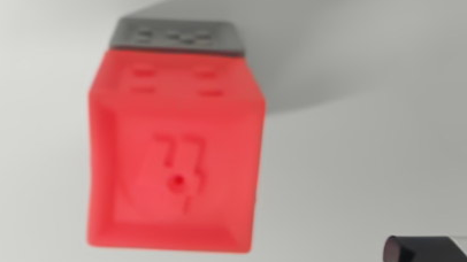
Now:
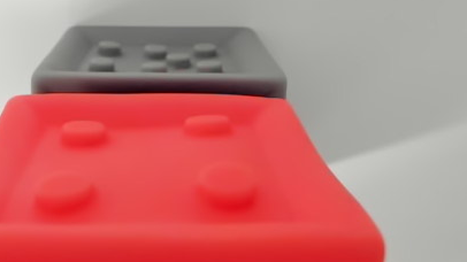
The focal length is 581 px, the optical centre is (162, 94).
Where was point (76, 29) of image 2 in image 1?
[124, 20]
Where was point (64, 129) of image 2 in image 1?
[134, 67]
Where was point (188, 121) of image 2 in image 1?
[194, 67]
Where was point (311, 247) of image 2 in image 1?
[241, 109]
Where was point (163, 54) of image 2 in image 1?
[178, 36]
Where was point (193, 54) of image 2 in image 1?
[195, 36]
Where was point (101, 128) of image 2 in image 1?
[151, 68]
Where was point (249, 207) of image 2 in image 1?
[218, 96]
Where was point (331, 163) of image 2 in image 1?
[280, 110]
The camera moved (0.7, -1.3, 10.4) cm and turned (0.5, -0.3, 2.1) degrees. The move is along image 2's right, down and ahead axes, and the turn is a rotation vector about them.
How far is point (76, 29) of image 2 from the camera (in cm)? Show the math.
In image 1: (124, 20)
Lens distortion: small
Corrected for the turn = (124, 20) rotated by (-0.5, 0.3, -2.1) degrees = (125, 27)
Shift in x = 125 - 76 = 49 px
Pixels from centre = 125 - 162 = -37 px
Depth = (focal length · move right - pixels from centre · move ahead) / shift = (581 · 0.7 - (-37) · 10.4) / 49 = (406.7 - (-384.8)) / 49 = 791.5 / 49 = 16.2 cm
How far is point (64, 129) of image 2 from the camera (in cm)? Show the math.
In image 1: (134, 67)
Lens distortion: small
Corrected for the turn = (134, 67) rotated by (-0.5, 0.3, -2.1) degrees = (136, 73)
Shift in x = 136 - 64 = 72 px
Pixels from centre = 136 - 162 = -26 px
Depth = (focal length · move right - pixels from centre · move ahead) / shift = (581 · 0.7 - (-26) · 10.4) / 72 = (406.7 - (-270.4)) / 72 = 677.1 / 72 = 9.4 cm
